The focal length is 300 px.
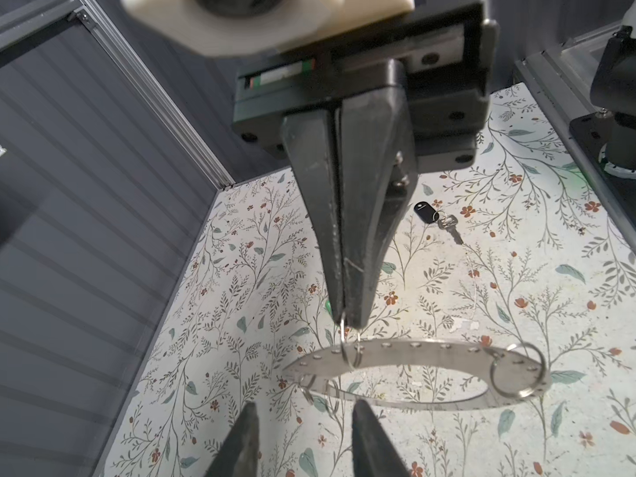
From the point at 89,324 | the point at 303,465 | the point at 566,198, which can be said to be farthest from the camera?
the point at 89,324

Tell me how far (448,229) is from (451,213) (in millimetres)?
29

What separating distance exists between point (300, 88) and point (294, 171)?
0.098 feet

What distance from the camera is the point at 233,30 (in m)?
0.066

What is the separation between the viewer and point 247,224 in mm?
658

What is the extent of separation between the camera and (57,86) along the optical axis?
1.694 feet

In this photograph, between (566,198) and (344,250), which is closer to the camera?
(344,250)

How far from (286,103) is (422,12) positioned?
53 mm

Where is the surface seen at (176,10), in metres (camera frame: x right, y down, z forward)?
(-0.028, -0.042, 0.058)

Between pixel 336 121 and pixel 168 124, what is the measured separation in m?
0.762

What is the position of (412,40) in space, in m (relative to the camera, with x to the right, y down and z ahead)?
(0.032, -0.064, 0.107)

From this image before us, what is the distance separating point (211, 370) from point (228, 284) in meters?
0.154

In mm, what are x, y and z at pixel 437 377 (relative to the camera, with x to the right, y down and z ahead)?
(129, 141, 324)

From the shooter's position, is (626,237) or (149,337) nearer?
(626,237)

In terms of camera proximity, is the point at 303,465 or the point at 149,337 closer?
the point at 303,465

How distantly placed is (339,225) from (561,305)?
0.326 metres

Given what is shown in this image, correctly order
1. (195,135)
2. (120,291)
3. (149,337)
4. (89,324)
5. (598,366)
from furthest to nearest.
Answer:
(195,135), (149,337), (120,291), (89,324), (598,366)

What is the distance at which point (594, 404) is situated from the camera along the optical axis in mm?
263

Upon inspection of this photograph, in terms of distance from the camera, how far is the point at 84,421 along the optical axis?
0.458 meters

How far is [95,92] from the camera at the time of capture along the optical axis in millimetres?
581

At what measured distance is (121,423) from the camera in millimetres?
467

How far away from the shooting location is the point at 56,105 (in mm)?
509

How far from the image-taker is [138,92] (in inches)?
26.41
